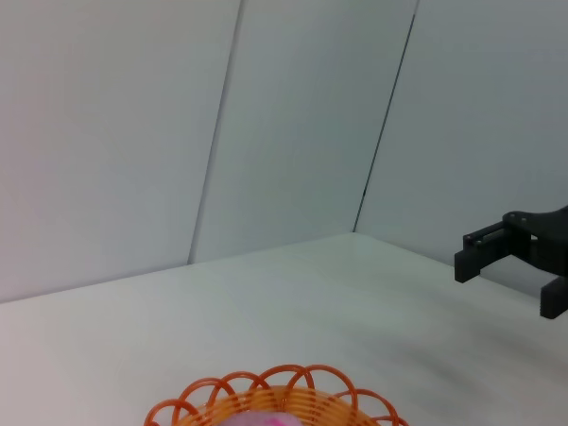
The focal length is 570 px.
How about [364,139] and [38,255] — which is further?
[364,139]

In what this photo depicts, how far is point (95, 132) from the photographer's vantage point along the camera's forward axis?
1.541 ft

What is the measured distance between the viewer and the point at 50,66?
421 mm

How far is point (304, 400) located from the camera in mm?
362

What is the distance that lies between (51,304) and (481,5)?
2.163 ft

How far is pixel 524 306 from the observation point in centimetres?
74.3

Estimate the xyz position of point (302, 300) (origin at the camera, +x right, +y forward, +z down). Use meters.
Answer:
(0.019, 0.592, 0.091)

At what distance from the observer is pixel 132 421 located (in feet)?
1.148

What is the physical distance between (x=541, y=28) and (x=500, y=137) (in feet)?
0.475

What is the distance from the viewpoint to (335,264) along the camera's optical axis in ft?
2.415

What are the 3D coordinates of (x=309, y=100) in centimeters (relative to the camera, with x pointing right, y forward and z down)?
(3.1, 69.2, -13.5)

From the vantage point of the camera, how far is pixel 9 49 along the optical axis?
0.394 metres

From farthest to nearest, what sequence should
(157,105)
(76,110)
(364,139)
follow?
1. (364,139)
2. (157,105)
3. (76,110)

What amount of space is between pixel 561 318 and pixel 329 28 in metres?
0.457

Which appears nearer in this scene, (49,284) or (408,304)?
(49,284)

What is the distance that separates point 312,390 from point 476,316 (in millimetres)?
359

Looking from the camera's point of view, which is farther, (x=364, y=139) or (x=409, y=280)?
(x=364, y=139)

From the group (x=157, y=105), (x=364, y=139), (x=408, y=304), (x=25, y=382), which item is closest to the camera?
(x=25, y=382)

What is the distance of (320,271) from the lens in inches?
27.37

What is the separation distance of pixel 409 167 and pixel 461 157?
7.6 cm

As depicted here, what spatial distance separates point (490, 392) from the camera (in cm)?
49.2

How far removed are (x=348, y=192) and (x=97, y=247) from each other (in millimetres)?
433

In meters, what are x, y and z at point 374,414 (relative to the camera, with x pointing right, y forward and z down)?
(0.065, 0.414, 0.144)
